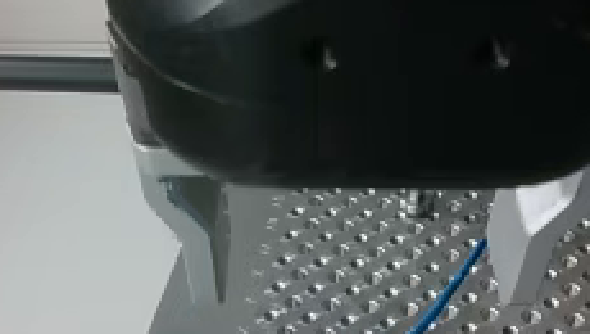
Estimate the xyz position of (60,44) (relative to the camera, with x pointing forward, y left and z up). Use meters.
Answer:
(2.007, 0.589, 0.303)

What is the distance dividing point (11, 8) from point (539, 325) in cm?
184.1

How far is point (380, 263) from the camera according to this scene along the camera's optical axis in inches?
16.45

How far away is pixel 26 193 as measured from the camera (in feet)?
5.257

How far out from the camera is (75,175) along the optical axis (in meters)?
1.629

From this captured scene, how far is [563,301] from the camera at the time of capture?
1.260 ft

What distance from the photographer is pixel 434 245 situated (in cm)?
42.8

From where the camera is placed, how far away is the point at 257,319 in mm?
392

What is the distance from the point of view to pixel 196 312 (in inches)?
15.72

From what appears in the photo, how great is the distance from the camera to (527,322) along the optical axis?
1.245 ft

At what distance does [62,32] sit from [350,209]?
5.524 feet

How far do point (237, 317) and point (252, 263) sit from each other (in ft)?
0.133

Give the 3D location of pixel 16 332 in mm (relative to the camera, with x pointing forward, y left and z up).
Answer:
(1341, 483, -287)

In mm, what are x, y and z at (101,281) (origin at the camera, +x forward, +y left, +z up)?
(1406, 352, -207)

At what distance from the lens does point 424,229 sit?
0.436m
